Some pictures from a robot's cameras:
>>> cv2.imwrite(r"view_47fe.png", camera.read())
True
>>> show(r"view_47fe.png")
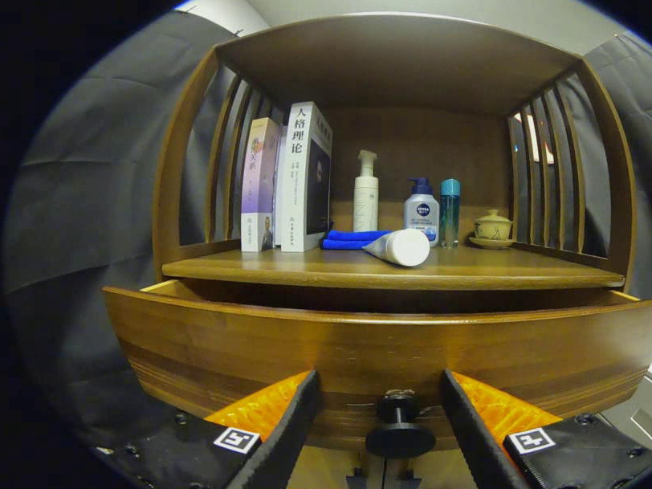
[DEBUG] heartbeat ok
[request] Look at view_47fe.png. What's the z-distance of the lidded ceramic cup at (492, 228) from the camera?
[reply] approx. 396 mm
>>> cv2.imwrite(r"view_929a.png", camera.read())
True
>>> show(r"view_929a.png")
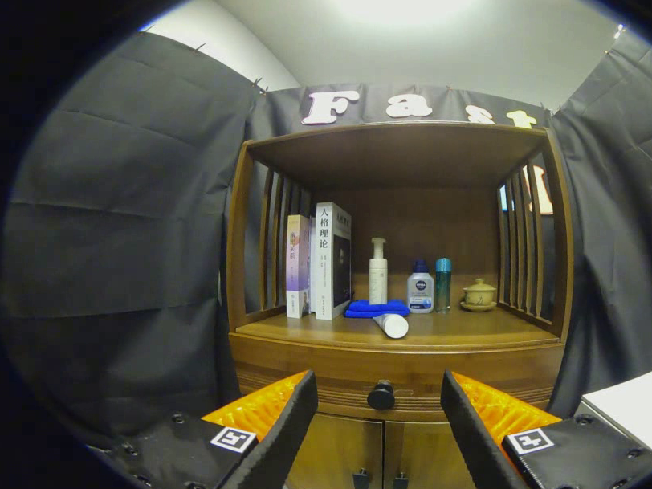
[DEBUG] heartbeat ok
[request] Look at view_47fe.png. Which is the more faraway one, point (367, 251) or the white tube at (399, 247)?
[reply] point (367, 251)
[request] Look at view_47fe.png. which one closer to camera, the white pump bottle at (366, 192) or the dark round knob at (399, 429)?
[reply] the dark round knob
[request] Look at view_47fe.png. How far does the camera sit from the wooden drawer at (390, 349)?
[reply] approx. 128 mm
